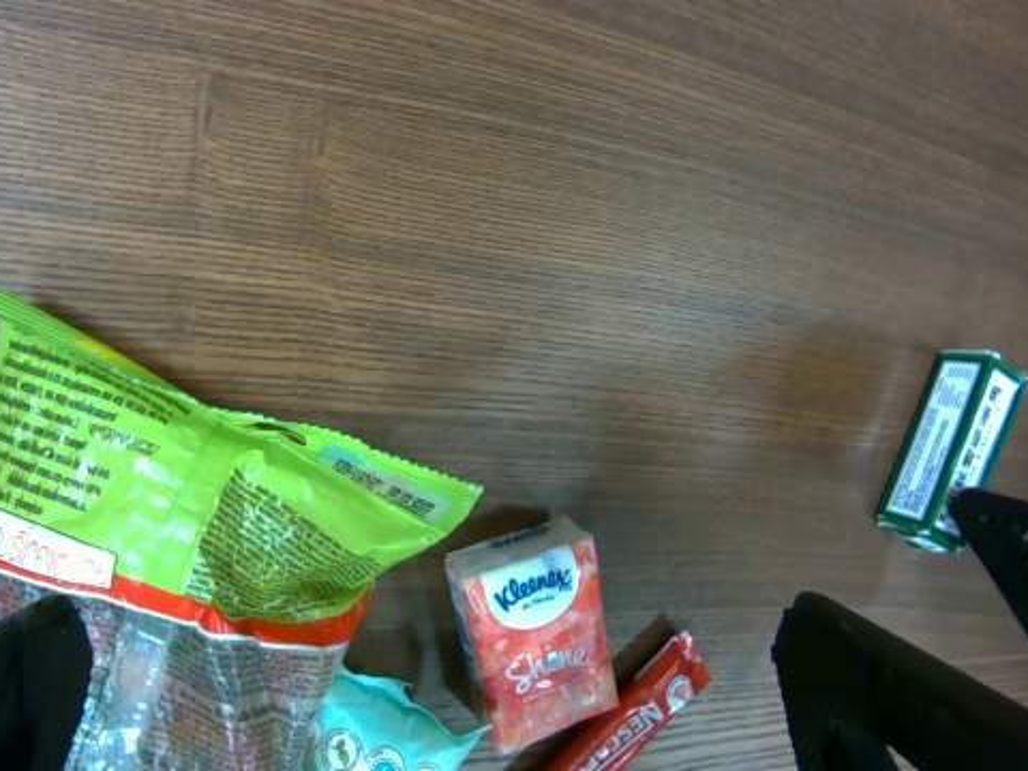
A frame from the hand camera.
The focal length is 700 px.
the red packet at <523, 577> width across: 5.1 cm
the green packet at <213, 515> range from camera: 18.5 cm
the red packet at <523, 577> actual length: 7.5 cm
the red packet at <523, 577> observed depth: 24.3 cm
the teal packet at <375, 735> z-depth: 23.1 cm
